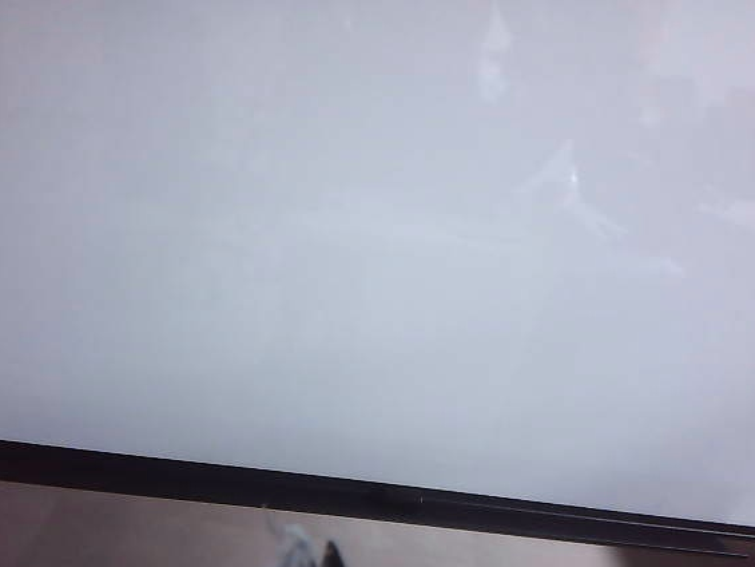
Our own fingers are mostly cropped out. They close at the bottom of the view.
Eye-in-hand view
Query: lateral offset of the whiteboard seen at (450, 246) from the end effector's fingertips. I need it in cm. Don't use digits.
Result: Six centimetres to the right
